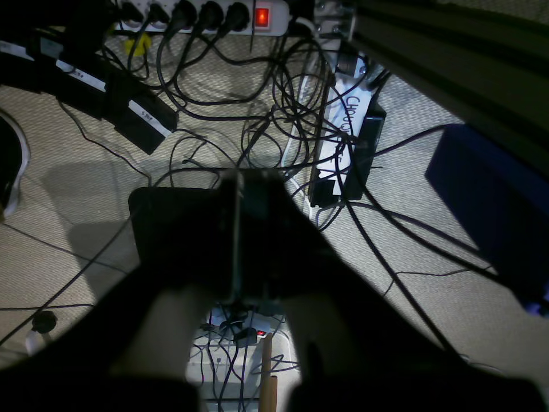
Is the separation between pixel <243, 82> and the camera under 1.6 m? yes
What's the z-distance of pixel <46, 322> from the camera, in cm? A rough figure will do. Pixel <46, 322> sits about 96 cm away.
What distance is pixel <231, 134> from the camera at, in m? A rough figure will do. 0.70 m or so.
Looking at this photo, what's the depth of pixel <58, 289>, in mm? Close to 954 mm.
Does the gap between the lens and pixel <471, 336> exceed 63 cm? yes
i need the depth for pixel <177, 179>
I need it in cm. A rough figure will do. Maybe 76 cm.
